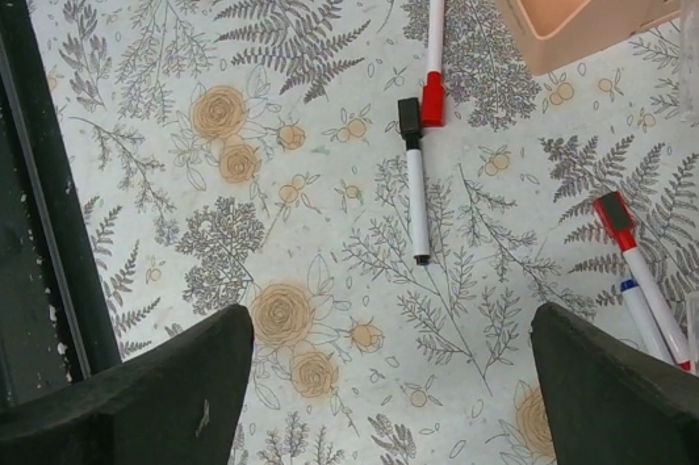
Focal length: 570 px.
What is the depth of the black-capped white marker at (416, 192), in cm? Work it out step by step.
True size ~ 10.3 cm
Edge pixels: (408, 99), (423, 264)
Apparent size = sqrt((423 - 408)**2 + (264 - 99)**2) = 166 px
Depth = focal length * true size / apparent size = 570 * 10.3 / 166 = 35.4 cm
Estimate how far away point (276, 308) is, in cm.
35.2
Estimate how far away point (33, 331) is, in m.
0.37
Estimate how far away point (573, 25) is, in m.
0.31
